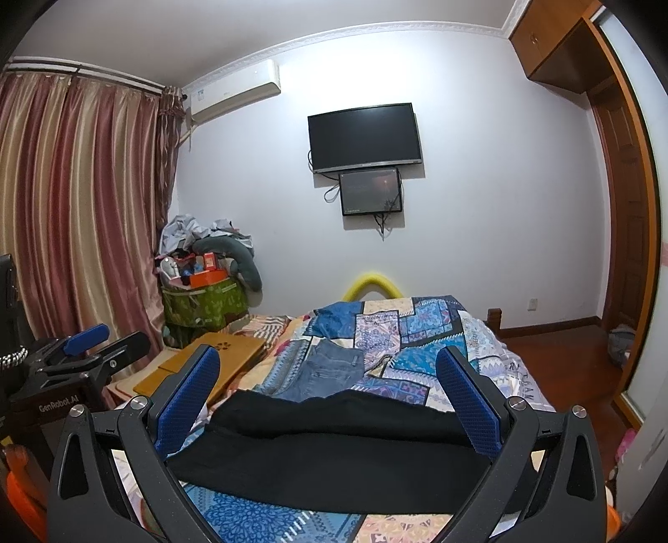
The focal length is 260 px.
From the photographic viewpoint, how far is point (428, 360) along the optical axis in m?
0.635

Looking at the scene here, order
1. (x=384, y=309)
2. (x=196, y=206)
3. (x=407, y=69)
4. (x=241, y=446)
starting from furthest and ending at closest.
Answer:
(x=196, y=206), (x=407, y=69), (x=384, y=309), (x=241, y=446)

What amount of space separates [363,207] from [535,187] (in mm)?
1293

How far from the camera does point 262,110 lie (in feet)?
5.501

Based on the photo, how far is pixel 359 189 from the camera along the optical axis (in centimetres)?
158.3

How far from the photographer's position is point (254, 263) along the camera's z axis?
1.886 m

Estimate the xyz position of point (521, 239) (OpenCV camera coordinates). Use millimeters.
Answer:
(1366, -264, 1427)

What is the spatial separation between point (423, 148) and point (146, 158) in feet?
6.988

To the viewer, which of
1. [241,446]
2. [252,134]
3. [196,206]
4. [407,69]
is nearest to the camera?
[241,446]

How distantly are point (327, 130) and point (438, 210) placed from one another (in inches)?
35.96

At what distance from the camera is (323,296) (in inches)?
74.63

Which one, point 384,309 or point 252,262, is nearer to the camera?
point 384,309

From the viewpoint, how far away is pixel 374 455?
0.332 metres

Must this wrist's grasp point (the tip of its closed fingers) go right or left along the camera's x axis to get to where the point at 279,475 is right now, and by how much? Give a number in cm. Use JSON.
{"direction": "left", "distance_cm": 7.1}

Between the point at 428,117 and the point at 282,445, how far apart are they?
6.144 ft

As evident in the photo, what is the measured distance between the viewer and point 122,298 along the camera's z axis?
1.340 metres

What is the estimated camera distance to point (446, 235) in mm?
1575

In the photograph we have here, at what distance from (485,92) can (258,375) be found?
2167mm

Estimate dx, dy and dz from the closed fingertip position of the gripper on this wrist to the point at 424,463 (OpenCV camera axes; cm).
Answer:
(14.9, 25.0, 17.1)

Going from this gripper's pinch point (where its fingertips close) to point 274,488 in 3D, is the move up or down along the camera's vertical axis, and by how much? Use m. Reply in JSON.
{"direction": "down", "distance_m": 0.260}

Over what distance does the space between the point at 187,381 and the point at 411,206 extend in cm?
170.1

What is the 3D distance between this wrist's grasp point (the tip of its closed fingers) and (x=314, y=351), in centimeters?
73.1

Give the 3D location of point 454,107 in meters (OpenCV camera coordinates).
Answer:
(0.879, -1.171, 1.330)

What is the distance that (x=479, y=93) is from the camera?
4.083 feet

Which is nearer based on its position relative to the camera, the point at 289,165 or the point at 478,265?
the point at 478,265

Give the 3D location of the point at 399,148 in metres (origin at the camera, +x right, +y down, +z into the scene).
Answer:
(0.463, -0.819, 1.458)

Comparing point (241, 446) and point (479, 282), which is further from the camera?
point (479, 282)
